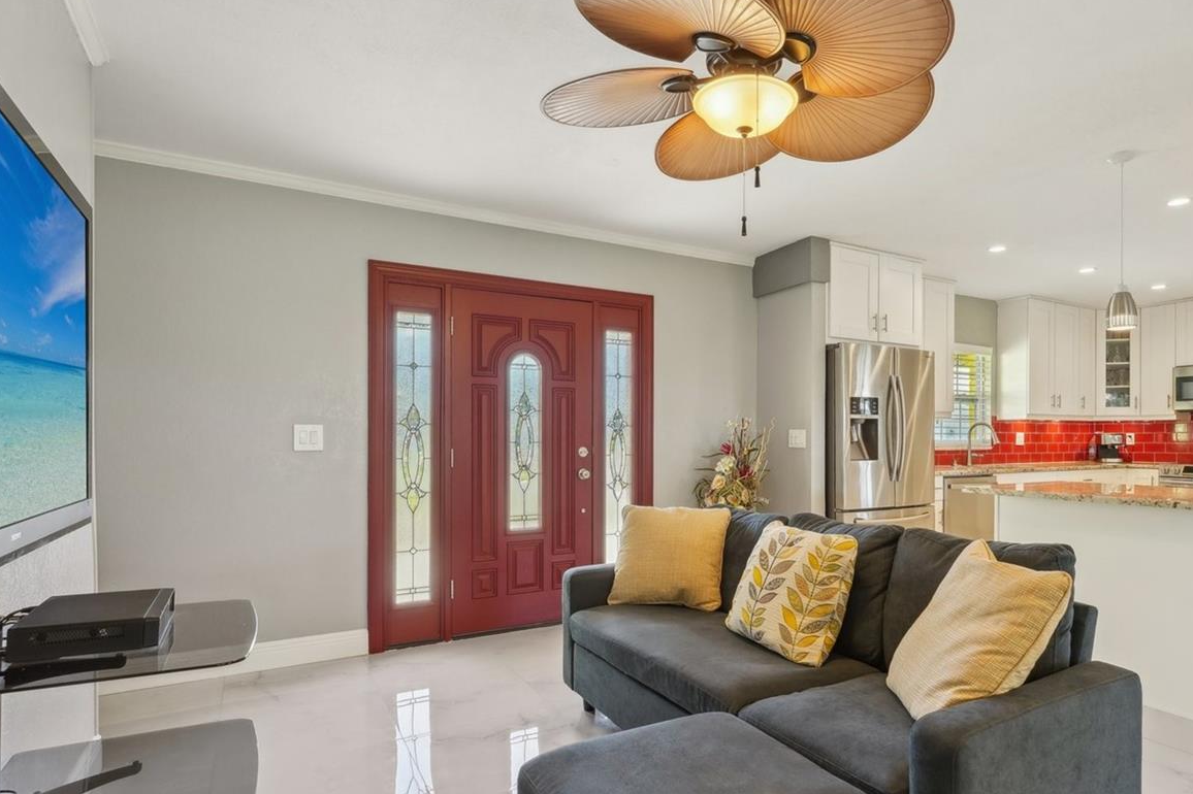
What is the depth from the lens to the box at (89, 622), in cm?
140.0
